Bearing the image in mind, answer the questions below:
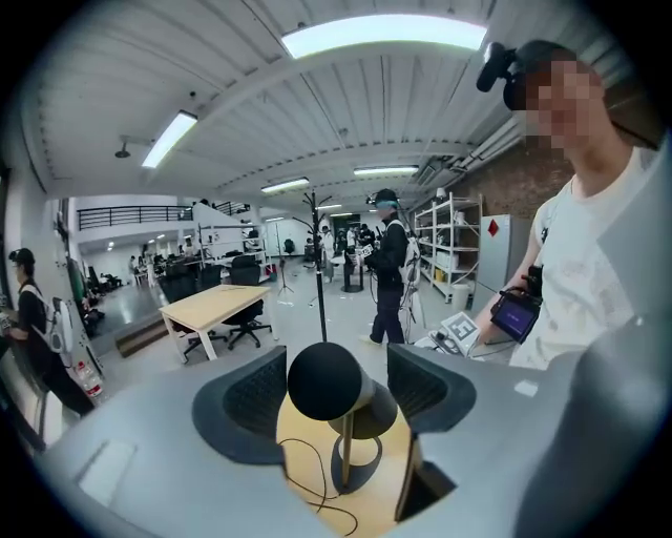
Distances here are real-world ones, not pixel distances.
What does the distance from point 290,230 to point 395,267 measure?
198.18 inches

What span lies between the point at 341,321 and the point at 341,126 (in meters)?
2.940

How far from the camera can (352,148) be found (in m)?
2.442

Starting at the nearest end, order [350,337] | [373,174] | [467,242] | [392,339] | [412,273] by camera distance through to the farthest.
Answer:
[412,273]
[392,339]
[350,337]
[467,242]
[373,174]

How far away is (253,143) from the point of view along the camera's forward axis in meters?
1.931

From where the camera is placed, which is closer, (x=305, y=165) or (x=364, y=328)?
(x=364, y=328)

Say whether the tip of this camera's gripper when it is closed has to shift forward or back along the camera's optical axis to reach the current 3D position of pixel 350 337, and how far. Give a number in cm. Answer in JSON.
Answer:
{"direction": "forward", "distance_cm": 191.4}

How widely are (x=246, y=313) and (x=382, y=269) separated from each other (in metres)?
1.674

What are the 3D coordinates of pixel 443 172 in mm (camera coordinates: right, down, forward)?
(2316, -2064, 2742)

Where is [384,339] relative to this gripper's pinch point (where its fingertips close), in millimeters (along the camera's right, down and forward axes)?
(620, 876, 1798)

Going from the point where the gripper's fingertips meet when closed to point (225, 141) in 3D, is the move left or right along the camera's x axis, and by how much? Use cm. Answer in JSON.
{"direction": "left", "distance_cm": 162.5}

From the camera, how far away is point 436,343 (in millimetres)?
320

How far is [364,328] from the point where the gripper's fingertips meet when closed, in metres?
2.294

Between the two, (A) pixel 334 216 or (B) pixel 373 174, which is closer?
(B) pixel 373 174

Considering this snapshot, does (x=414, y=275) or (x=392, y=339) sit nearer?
(x=414, y=275)

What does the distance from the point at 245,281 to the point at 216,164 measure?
2303 millimetres

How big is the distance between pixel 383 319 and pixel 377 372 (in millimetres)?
545

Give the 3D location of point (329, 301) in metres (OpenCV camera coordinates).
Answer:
(-0.147, 0.681, 3.249)

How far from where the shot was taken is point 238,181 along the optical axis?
10.361 ft

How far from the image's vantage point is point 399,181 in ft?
13.804

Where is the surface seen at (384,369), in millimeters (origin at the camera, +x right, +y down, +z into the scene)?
(496, 1034, 1427)

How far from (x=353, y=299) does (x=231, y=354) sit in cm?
236.3

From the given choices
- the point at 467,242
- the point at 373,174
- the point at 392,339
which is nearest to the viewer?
the point at 392,339

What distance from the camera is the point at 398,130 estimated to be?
187.3cm

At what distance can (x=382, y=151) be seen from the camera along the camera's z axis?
7.628 ft

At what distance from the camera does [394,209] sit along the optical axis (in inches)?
51.03

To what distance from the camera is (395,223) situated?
1.261 m
